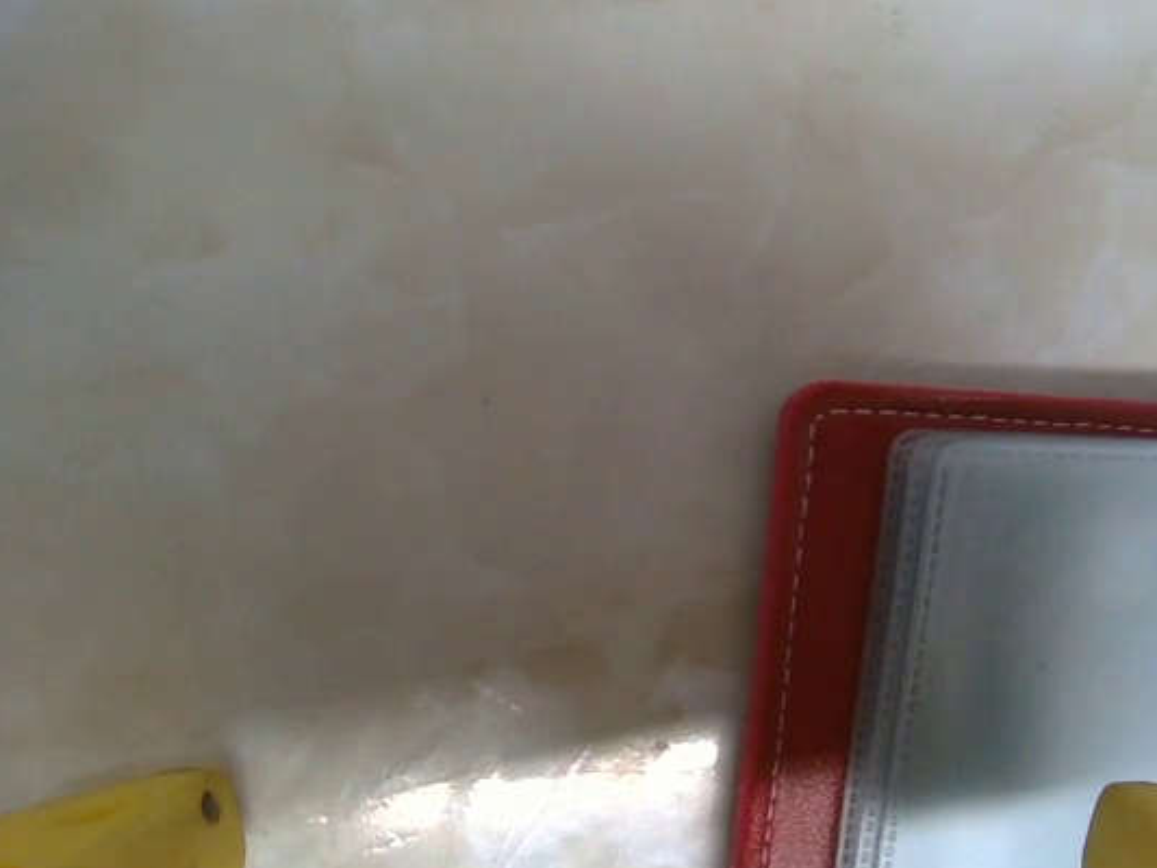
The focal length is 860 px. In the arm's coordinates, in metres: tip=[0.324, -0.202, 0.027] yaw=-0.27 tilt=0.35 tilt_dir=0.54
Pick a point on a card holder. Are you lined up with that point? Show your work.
Card holder: pixel (812, 632)
Going straight down, the gripper lands at: (637, 763)
Gap right in the image: about 0.020 m
Gap up in the image: about 0.018 m
Image right, in the arm's axes = (cos(yaw), sin(yaw)) = (cos(-0.27), sin(-0.27)) = (0.964, -0.267)
Image up, in the arm's axes = (-sin(yaw), cos(yaw)) = (0.267, 0.964)
Move = gap right * image right + gap up * image up = 0.020 * (0.964, -0.267) + 0.018 * (0.267, 0.964) = (0.024, 0.012) m
Target = tip + move = (0.324, -0.202) + (0.024, 0.012) = (0.348, -0.190) m
Distance to move = sqrt(0.024^2 + 0.012^2) = 0.027 m
Lined up (within 0.02 m)? 0.027 >= 0.02, so no
